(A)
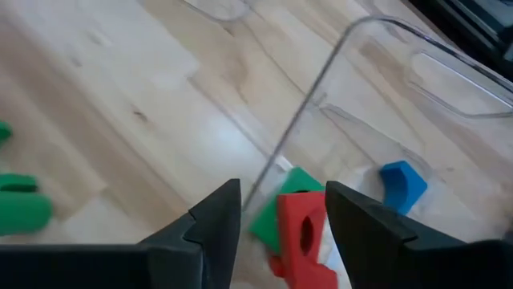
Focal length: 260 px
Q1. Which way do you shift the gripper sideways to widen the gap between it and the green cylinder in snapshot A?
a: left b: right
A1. b

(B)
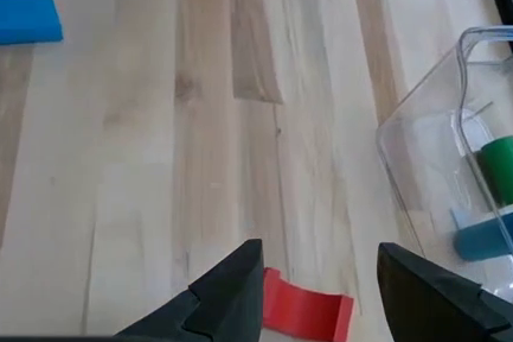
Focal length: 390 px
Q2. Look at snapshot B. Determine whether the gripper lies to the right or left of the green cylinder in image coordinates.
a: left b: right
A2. a

